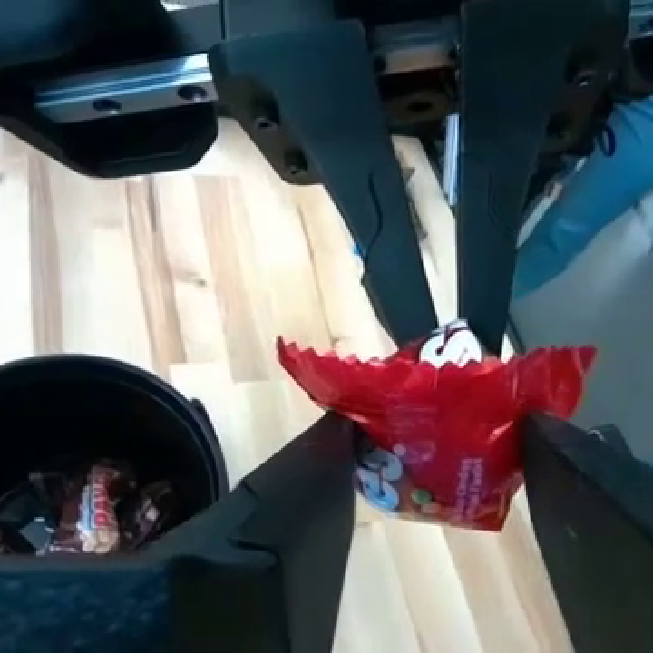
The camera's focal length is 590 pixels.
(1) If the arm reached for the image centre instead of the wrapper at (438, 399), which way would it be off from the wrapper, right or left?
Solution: Left.
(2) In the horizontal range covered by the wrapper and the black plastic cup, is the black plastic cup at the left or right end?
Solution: Left.
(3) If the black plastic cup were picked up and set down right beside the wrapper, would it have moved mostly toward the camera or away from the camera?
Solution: Toward the camera.
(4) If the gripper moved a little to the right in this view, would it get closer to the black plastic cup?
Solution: No.
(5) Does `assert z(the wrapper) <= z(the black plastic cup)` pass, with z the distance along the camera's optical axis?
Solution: Yes.
